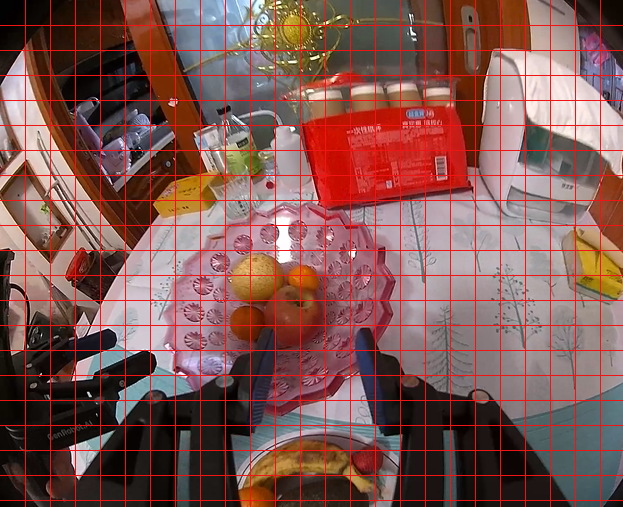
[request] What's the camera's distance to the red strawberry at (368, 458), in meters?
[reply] It's roughly 0.158 m from the lens.
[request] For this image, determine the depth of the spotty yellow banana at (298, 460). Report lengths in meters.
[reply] Looks like 0.165 m.
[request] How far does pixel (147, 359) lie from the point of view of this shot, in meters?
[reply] It's roughly 0.136 m from the lens.
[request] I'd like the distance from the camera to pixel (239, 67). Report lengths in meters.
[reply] It's about 0.438 m away.
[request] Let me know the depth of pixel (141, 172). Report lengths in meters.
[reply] The camera is 1.140 m from pixel (141, 172).
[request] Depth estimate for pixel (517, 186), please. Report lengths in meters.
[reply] 0.279 m.
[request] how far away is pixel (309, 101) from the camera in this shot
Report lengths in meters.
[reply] The depth is 0.336 m.
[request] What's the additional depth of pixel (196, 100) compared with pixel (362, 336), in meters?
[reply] About 0.393 m further away.
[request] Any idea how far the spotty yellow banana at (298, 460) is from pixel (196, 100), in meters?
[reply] I get 0.740 m.
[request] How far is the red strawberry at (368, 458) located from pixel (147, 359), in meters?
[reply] Roughly 0.203 m.
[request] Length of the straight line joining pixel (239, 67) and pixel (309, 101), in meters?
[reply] About 0.282 m.
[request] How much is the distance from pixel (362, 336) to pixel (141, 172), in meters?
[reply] That's roughly 1.552 m.
